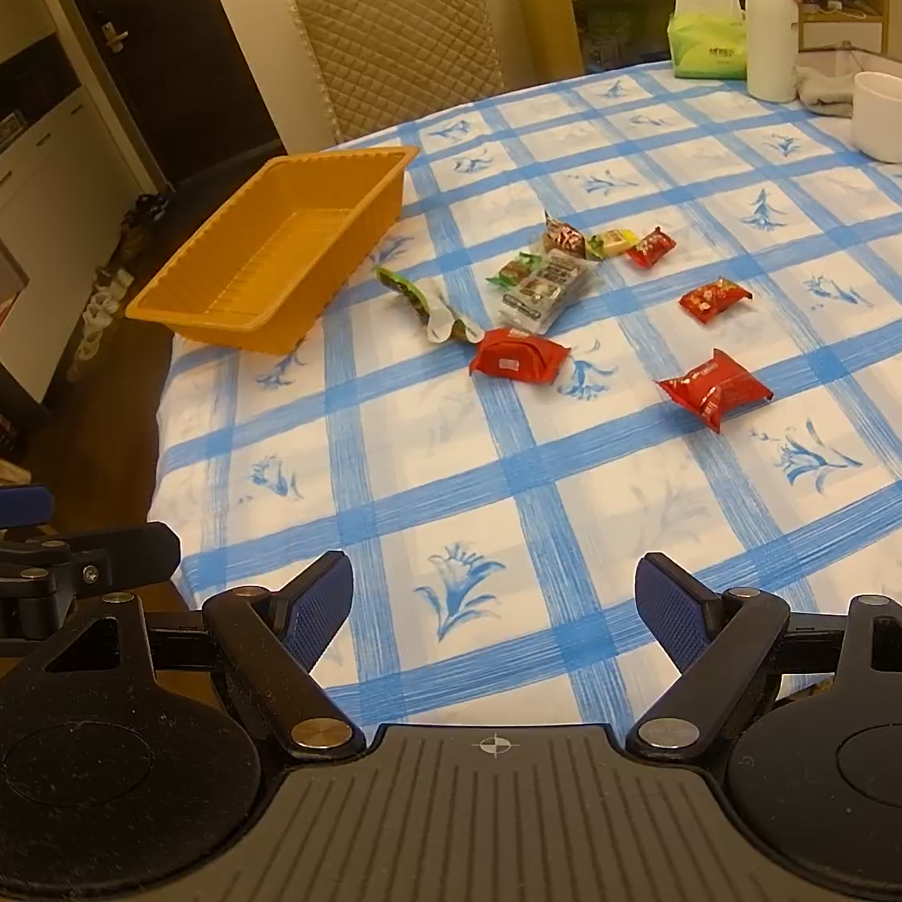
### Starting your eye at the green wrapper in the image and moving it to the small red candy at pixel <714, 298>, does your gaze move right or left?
Right.

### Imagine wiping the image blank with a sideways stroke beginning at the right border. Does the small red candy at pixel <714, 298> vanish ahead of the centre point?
Yes.

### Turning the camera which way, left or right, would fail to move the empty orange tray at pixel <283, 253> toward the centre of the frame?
Right.

